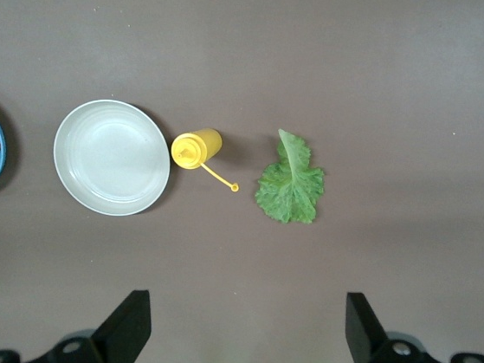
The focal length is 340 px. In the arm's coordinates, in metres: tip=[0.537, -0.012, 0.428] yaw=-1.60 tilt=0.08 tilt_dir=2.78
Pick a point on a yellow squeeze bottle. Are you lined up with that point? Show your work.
Yellow squeeze bottle: pixel (193, 148)
Where the gripper would land: (270, 166)
Offset right in the image ≈ -0.094 m
Offset up in the image ≈ 0.047 m
Image right, in the arm's axes = (cos(yaw), sin(yaw)) = (cos(-1.60), sin(-1.60)) = (-0.029, -1.000)
Image up, in the arm's axes = (-sin(yaw), cos(yaw)) = (1.000, -0.029)
Move = offset right × image right + offset up × image up = -0.094 × (-0.029, -1.000) + 0.047 × (1.000, -0.029) = (0.050, 0.093) m
Goal = tip + move = (0.537, -0.012) + (0.050, 0.093) = (0.587, 0.081) m
Distance to move = √(0.050² + 0.093²) = 0.106 m
Lined up (within 0.02 m)? 0.106 ≥ 0.02, so no
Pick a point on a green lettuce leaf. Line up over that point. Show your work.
Green lettuce leaf: pixel (289, 193)
Where the gripper would land: (270, 166)
Offset right in the image ≈ 0.032 m
Offset up in the image ≈ -0.044 m
Image right, in the arm's axes = (cos(yaw), sin(yaw)) = (cos(-1.60), sin(-1.60)) = (-0.029, -1.000)
Image up, in the arm's axes = (-sin(yaw), cos(yaw)) = (1.000, -0.029)
Move = offset right × image right + offset up × image up = 0.032 × (-0.029, -1.000) + (-0.044) × (1.000, -0.029) = (-0.045, -0.031) m
Goal = tip + move = (0.537, -0.012) + (-0.045, -0.031) = (0.492, -0.043) m
Distance to move = √((-0.045)² + (-0.031)²) = 0.055 m
Lined up to begin with (within 0.02 m)? 0.055 ≥ 0.02, so no
